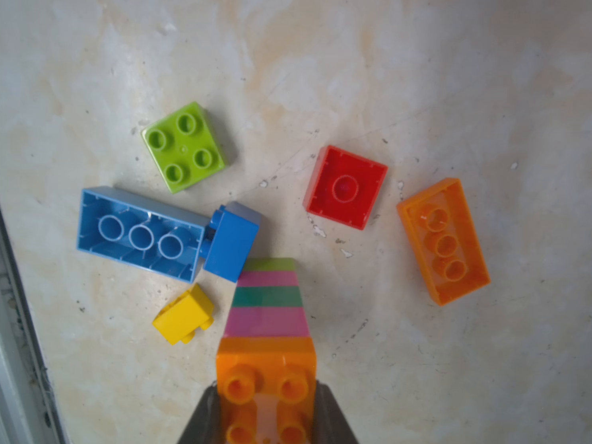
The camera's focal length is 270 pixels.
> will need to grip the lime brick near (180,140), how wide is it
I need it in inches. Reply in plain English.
1.3 inches
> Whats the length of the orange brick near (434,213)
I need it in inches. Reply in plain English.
Around 2.6 inches, longest side.
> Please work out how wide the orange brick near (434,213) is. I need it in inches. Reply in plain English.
roughly 1.4 inches
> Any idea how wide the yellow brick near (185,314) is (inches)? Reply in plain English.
That'd be about 0.9 inches.
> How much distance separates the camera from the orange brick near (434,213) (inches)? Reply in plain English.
Approximately 6.1 inches.
